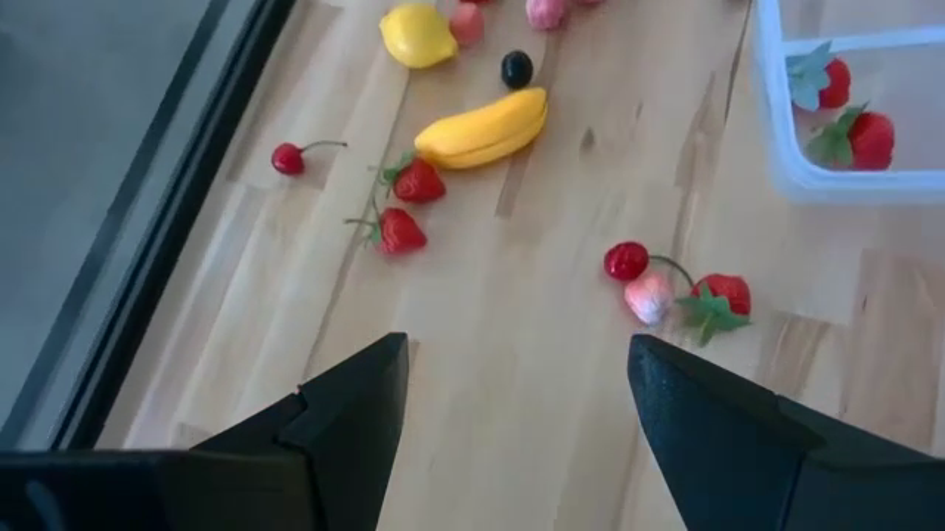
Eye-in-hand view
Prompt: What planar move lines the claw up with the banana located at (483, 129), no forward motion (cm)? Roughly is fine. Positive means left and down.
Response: (1, -4)

